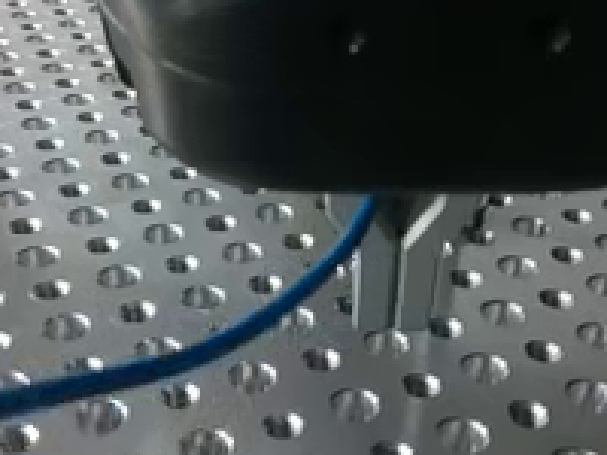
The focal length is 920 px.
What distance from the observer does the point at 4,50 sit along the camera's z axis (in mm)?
314

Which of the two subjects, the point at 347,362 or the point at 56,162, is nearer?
the point at 347,362

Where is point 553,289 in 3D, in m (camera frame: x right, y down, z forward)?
(0.055, 0.014, 0.200)

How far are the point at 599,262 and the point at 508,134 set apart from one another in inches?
5.34

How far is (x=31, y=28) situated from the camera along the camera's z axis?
340 millimetres

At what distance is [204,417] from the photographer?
161mm

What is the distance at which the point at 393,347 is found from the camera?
0.182 m

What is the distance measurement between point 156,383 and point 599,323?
0.091m

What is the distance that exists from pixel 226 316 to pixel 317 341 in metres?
0.020

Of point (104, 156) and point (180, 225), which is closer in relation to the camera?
point (180, 225)

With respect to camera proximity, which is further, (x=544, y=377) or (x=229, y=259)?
(x=229, y=259)

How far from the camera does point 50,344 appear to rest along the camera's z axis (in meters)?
0.177

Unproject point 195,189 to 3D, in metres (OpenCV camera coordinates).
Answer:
(-0.027, -0.010, 0.235)

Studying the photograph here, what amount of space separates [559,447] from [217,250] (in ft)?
0.292

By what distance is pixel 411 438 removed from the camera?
15.8cm

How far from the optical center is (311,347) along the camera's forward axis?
0.587 feet

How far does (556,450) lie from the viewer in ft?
0.514
